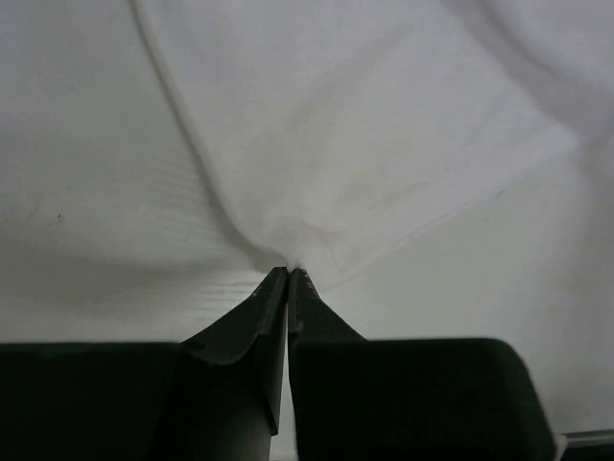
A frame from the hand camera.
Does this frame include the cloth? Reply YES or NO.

YES.

